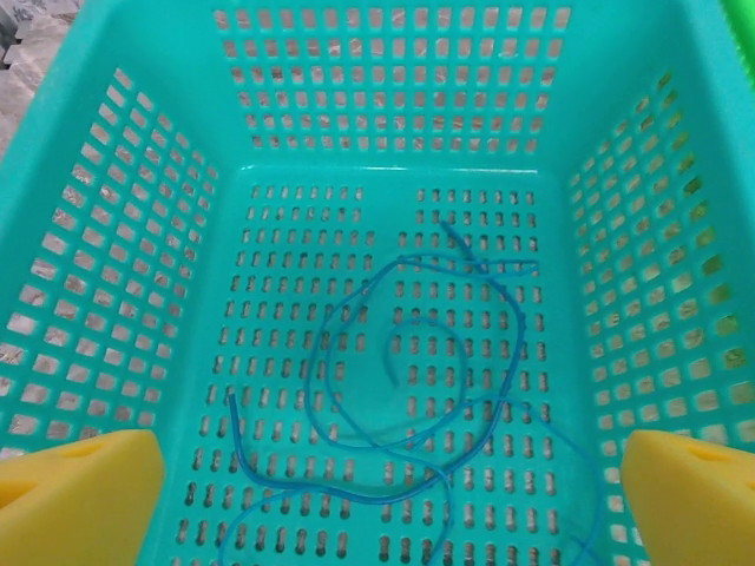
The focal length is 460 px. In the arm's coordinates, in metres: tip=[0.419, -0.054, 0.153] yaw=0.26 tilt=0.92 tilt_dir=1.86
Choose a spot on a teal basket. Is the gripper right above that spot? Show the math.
Teal basket: at (221, 162)
Where the gripper would land: (402, 491)
Offset right in the picture: about -0.103 m
Offset up in the picture: about 0.176 m
Picture right, in the arm's axes = (cos(yaw), sin(yaw)) = (cos(0.26), sin(0.26)) = (0.966, 0.257)
Picture up, in the arm's axes = (-sin(yaw), cos(yaw)) = (-0.257, 0.966)
Move = offset right * picture right + offset up * picture up = -0.103 * (0.966, 0.257) + 0.176 * (-0.257, 0.966) = (-0.145, 0.144) m
New position = tip + move = (0.419, -0.054) + (-0.145, 0.144) = (0.274, 0.090) m
Length of the move = sqrt((-0.145)^2 + 0.144^2) = 0.204 m
Lined up (within 0.02 m)? 0.204 >= 0.02, so no
